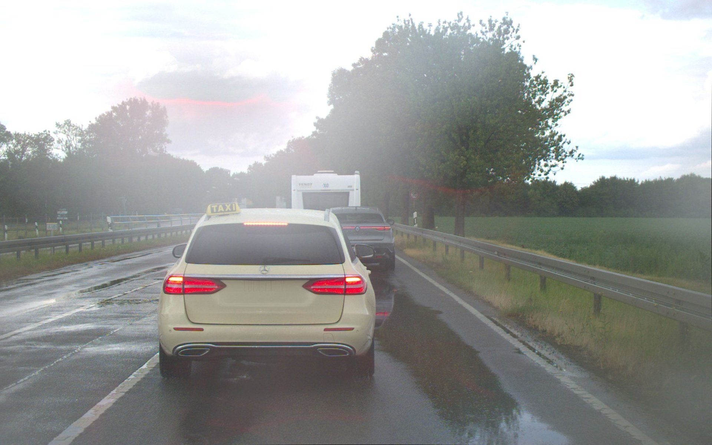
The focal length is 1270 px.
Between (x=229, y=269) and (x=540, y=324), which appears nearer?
(x=229, y=269)

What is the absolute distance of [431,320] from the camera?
992 cm

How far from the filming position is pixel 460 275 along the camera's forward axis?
2559 centimetres

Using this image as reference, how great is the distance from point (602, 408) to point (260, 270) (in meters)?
2.82

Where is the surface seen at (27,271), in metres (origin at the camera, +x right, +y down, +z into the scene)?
(-7.66, 1.25, 29.91)

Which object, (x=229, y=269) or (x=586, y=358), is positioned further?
(x=586, y=358)

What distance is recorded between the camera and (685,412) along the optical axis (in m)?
9.09

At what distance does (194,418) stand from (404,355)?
1687mm

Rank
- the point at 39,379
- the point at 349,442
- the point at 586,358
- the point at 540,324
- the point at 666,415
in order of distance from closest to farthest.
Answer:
1. the point at 349,442
2. the point at 666,415
3. the point at 39,379
4. the point at 586,358
5. the point at 540,324

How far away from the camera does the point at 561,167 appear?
204 feet

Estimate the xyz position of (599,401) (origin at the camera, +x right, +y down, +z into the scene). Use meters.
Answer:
(1.90, 1.41, 9.84)

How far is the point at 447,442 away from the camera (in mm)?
8141

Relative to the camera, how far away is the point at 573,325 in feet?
48.8

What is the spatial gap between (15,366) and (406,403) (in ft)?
14.1

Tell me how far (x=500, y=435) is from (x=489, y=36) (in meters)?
58.3

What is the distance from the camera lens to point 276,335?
32.3 ft

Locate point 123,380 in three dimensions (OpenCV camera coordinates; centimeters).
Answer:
(-199, 140, 1101)

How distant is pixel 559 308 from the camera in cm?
1691

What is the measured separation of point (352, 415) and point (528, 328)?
6.34 meters

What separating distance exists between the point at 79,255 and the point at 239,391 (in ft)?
94.3

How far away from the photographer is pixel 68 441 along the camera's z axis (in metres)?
8.12

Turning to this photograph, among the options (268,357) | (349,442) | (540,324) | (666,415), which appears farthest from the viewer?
(540,324)

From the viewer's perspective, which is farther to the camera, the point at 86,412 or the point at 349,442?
the point at 86,412
